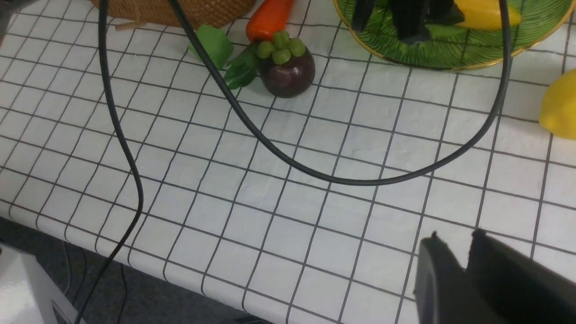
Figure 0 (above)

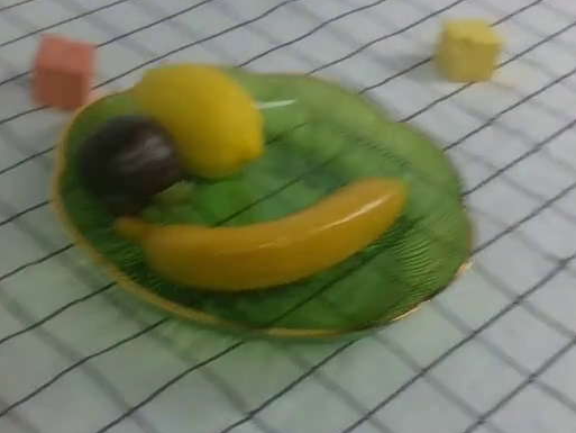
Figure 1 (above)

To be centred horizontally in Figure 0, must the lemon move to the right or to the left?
left
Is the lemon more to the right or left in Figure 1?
left
